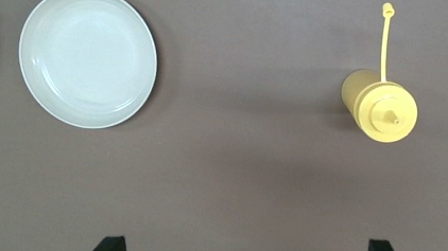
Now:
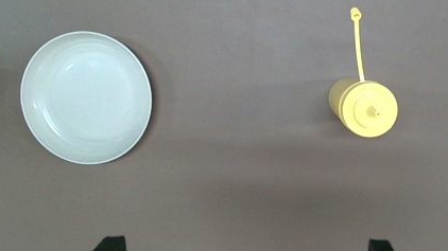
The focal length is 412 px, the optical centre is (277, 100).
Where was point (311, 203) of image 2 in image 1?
[309, 194]
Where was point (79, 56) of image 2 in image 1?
[84, 13]
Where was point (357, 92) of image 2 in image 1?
[377, 94]
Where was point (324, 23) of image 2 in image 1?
[347, 10]
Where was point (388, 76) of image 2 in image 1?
[407, 74]
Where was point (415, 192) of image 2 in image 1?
[417, 195]
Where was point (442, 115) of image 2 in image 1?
out of view
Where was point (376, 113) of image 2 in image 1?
[395, 120]
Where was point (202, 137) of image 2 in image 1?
[205, 113]
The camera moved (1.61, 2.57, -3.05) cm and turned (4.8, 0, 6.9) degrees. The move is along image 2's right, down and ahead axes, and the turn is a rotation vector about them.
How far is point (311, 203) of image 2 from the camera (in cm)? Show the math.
In image 1: (309, 194)
Lens distortion: small
Corrected for the turn = (309, 194) rotated by (-4.8, 0, -6.9) degrees = (323, 226)
Shift in y = 226 - 203 = 23 px
Pixels from centre = 226 - 100 = 126 px
Depth = (focal length * move down - pixels from centre * move ahead) / shift = (412 * 2.57 - 126 * (-3.05)) / 23 = (1058.84 - (-384.3)) / 23 = 1443.14 / 23 = 62.7 cm
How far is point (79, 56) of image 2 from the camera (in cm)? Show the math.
In image 1: (84, 13)
Lens distortion: small
Corrected for the turn = (84, 13) rotated by (-4.8, 0, -6.9) degrees = (79, 72)
Shift in y = 72 - 56 = 16 px
Pixels from centre = 72 - 100 = -28 px
Depth = (focal length * move down - pixels from centre * move ahead) / shift = (412 * 2.57 - (-28) * (-3.05)) / 16 = (1058.84 - 85.4) / 16 = 973.44 / 16 = 60.8 cm
